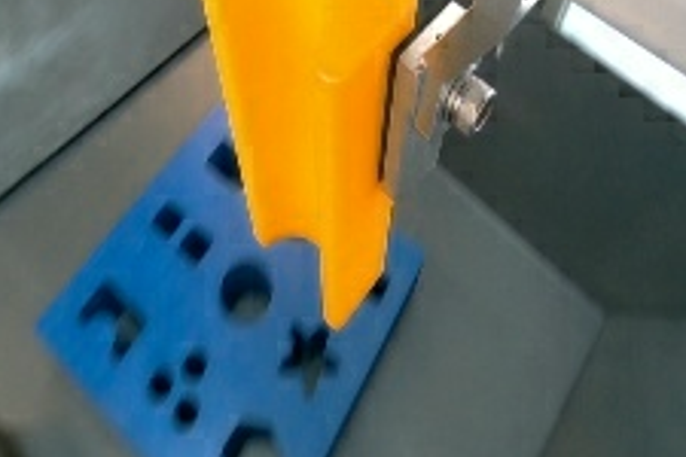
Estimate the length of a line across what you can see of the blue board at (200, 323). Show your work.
True size ≈ 22.6 cm
Edge pixels: (99, 253), (342, 421)
Apparent size = √((342 - 99)² + (421 - 253)²) = 295 px
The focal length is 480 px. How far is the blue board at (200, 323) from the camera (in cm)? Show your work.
Distance = focal length · true size / apparent size = 480 · 22.6 / 295 = 36.8 cm
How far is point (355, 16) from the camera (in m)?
0.108
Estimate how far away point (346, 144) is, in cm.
11.7
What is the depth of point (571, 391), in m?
0.405
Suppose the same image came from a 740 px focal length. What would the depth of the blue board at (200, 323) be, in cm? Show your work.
Distance = focal length · true size / apparent size = 740 · 22.6 / 295 = 56.7 cm
